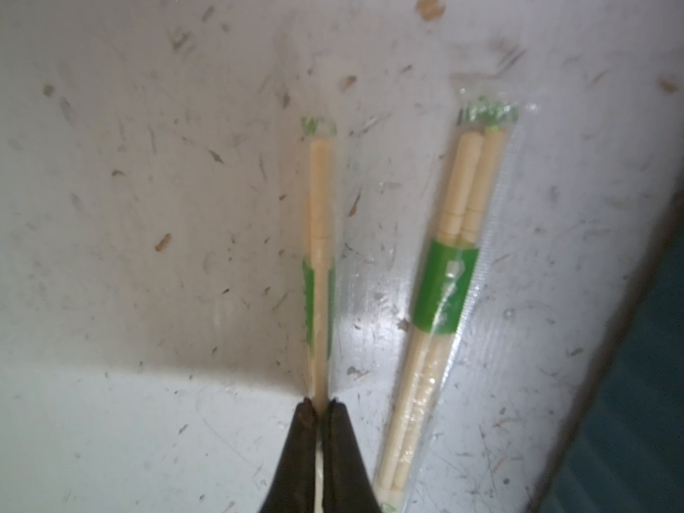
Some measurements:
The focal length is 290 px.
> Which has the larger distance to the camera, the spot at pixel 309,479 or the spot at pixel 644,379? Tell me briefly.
The spot at pixel 644,379, I'd say.
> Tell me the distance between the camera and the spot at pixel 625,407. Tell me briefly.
Approximately 99 mm.
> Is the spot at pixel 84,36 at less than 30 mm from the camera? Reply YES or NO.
NO
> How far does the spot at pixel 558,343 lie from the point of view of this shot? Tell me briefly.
106 mm.
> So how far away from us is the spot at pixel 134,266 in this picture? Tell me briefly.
81 mm.
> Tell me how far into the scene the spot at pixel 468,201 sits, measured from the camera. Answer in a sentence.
The camera is 81 mm from the spot at pixel 468,201.
